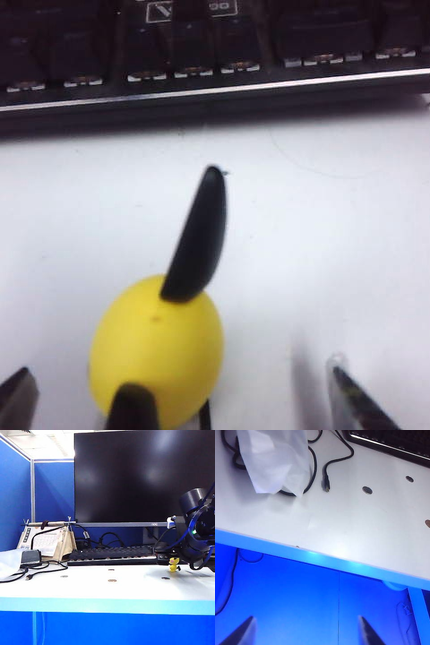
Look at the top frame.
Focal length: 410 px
### lateral offset of the doll at (x=156, y=358) from the gripper fingers (cm)?
Left 0.3 centimeters.

### Give the distance from the end effector fingertips to the keyboard at (x=196, y=53).
(A) 58.1 centimeters (B) 12.1 centimeters (C) 20.4 centimeters (D) 34.4 centimeters
(B)

### What's the z-distance of the doll at (x=156, y=358) from the camera?
(A) 4.4 centimeters (B) 7.9 centimeters (C) 2.4 centimeters
(B)

